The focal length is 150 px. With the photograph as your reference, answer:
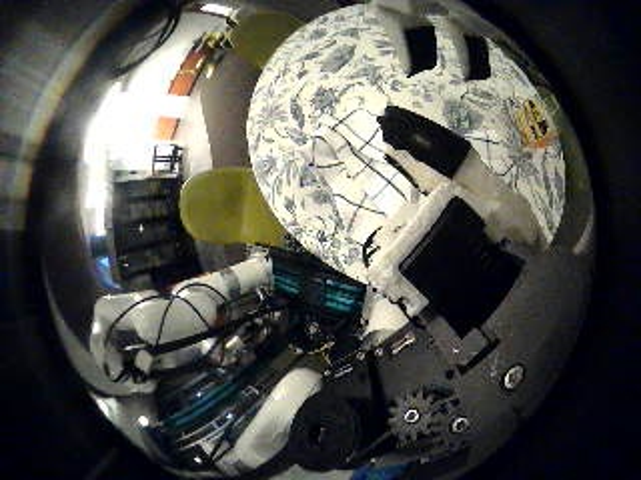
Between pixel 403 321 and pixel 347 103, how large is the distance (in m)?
0.449

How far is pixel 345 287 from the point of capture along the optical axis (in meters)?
0.399

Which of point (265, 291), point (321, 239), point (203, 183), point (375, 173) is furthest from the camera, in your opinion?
point (203, 183)

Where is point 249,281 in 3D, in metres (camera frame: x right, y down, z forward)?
(-0.225, 0.145, 0.458)

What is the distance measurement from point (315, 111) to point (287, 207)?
0.781ft

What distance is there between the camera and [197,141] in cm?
211.8

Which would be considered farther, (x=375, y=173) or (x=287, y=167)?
(x=287, y=167)

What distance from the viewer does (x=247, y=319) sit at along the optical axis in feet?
1.113

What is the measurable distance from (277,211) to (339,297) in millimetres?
292

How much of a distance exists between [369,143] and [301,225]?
0.223 m

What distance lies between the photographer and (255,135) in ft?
1.237

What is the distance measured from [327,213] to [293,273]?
0.252 metres

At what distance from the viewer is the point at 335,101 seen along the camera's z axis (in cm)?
25.6

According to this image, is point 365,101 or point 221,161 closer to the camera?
point 365,101

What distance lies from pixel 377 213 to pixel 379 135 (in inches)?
5.23

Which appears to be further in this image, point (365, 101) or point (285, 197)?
point (285, 197)

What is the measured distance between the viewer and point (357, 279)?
12.17 inches

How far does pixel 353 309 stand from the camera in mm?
398

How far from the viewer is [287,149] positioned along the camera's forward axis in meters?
0.335

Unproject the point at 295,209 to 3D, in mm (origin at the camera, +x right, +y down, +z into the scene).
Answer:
(-55, -65, 353)

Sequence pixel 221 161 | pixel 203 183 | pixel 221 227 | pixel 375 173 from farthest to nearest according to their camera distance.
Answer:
pixel 221 161 > pixel 221 227 > pixel 203 183 > pixel 375 173

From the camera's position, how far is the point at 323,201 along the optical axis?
1.034ft

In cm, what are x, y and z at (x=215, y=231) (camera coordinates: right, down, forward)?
(-62.3, -3.3, 80.9)
